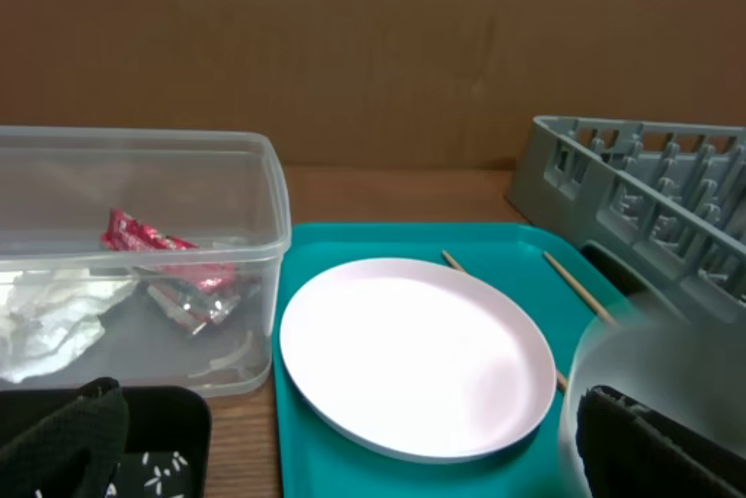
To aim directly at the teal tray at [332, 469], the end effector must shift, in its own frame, down.
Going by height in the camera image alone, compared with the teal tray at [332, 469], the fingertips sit higher.
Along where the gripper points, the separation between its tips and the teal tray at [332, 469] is 4.1 inches.
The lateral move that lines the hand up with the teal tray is 0.5 inches to the left.
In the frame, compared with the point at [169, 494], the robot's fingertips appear higher.
